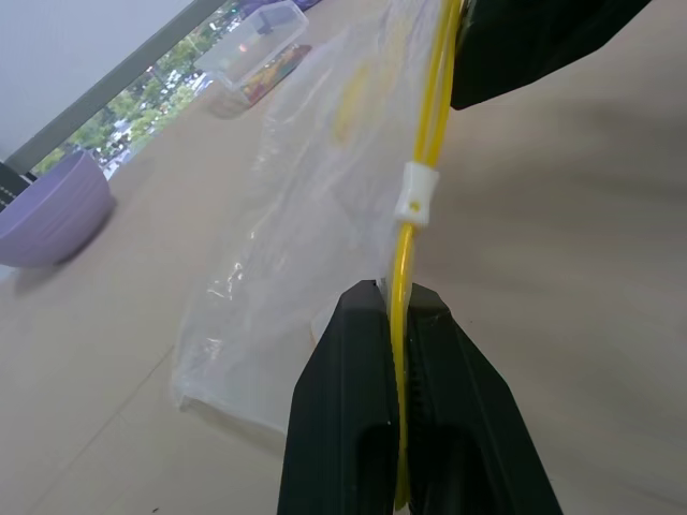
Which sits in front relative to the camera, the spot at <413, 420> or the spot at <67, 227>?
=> the spot at <413, 420>
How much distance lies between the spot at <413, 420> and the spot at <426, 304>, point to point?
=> around 0.8in
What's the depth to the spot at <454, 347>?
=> around 2.7in
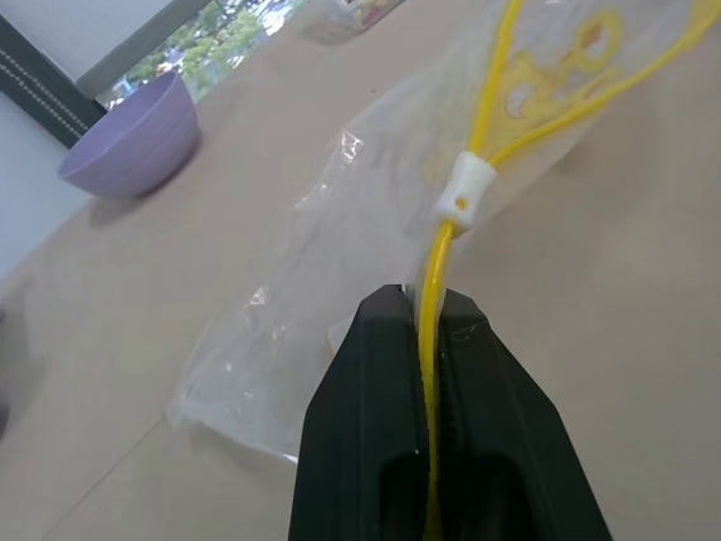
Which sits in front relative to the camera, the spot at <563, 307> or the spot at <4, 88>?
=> the spot at <563, 307>
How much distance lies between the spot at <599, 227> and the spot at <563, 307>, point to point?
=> around 1.1in
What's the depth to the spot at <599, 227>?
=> around 5.4in
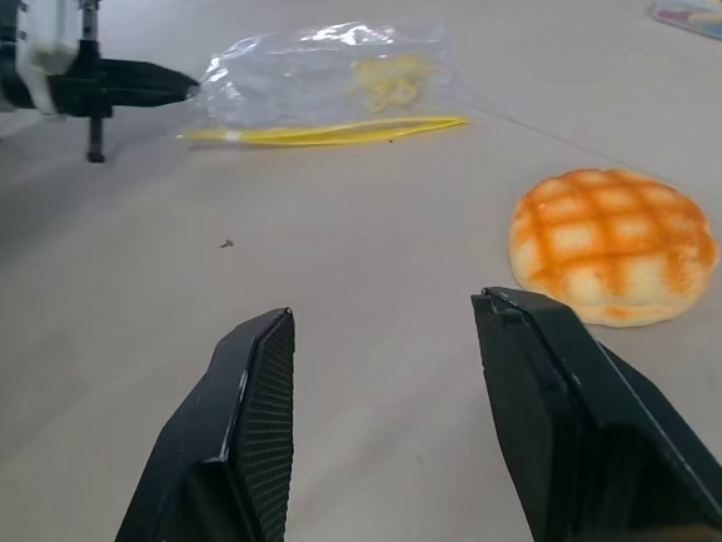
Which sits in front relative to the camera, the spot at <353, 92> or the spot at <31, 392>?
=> the spot at <31, 392>
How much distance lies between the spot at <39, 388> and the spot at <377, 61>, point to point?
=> around 13.2in
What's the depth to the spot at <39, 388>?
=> around 9.5in
